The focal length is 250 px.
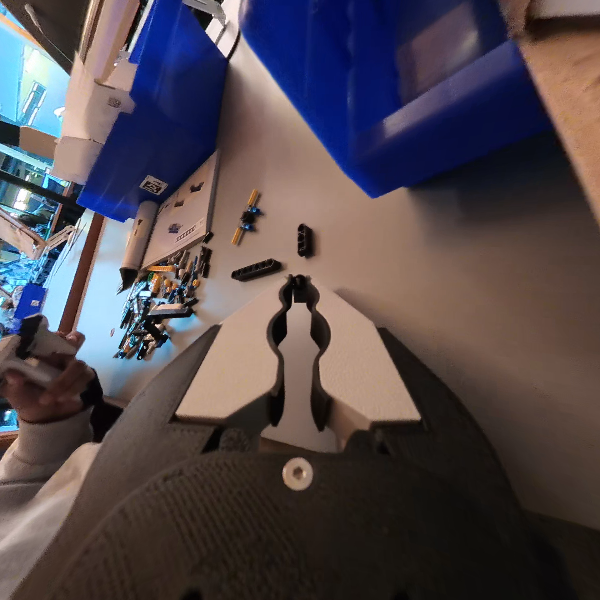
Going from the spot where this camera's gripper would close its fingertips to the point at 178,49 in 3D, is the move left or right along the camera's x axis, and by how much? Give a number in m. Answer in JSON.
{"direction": "left", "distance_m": 0.154}

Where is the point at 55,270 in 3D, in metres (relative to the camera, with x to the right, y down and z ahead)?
(-1.469, -0.176, 1.514)

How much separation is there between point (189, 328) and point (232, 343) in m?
0.208

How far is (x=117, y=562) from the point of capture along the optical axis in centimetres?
3.9

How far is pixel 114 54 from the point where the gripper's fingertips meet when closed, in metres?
0.539

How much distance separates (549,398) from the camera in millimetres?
86

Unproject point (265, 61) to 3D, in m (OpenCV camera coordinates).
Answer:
(-0.011, -0.074, 0.078)

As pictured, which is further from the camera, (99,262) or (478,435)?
(99,262)

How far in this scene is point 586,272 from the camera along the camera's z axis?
3.42 inches

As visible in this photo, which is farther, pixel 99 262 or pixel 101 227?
pixel 101 227

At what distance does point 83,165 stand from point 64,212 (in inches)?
182.32

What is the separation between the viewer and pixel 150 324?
0.294 m

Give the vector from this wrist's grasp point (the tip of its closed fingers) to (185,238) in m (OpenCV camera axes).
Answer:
(-0.150, -0.066, 0.176)

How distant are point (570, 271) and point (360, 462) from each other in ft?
0.334

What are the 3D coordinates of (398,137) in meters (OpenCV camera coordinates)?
(0.036, -0.059, 0.091)

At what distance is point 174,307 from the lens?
0.910ft

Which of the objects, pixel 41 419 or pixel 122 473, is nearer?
pixel 122 473

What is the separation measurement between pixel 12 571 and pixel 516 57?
0.408 m

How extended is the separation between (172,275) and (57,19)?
1.413 feet

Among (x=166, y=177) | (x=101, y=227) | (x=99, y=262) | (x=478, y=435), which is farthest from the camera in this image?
(x=101, y=227)

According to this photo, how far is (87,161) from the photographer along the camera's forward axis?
13.92 inches

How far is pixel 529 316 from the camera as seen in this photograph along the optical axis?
9.4cm

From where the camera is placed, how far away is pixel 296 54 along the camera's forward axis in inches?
3.31

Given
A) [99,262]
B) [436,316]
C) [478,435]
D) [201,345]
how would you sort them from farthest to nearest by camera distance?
1. [99,262]
2. [436,316]
3. [201,345]
4. [478,435]

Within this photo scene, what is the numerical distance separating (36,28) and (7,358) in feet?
1.710

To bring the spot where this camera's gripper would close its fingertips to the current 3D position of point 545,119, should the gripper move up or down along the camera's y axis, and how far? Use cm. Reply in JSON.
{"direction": "up", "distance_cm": 4.4}

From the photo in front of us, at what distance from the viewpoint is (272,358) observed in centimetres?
8.1
